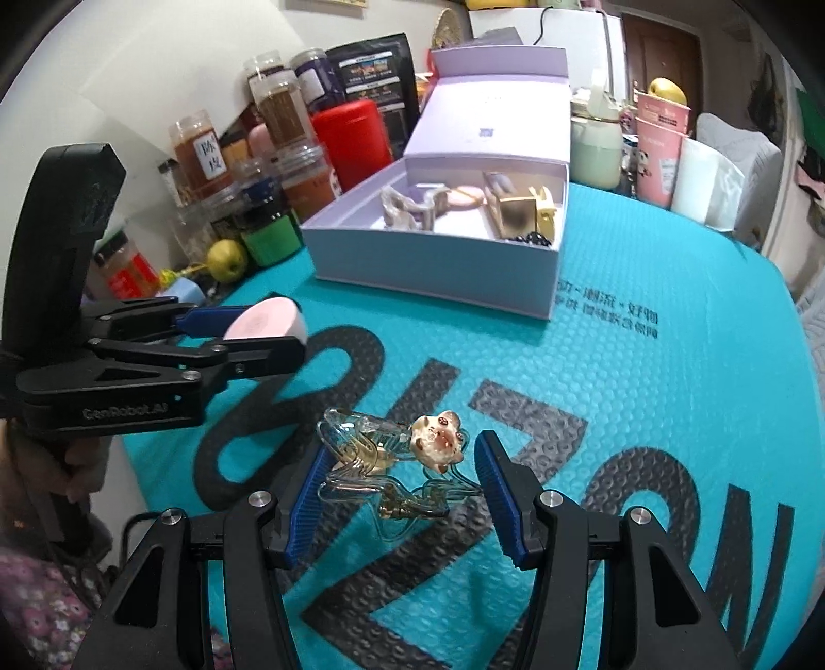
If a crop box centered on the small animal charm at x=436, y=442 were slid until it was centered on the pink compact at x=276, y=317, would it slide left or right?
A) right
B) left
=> B
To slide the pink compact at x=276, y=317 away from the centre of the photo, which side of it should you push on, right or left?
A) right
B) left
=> A
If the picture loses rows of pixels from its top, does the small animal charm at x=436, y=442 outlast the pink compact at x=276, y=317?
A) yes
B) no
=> A
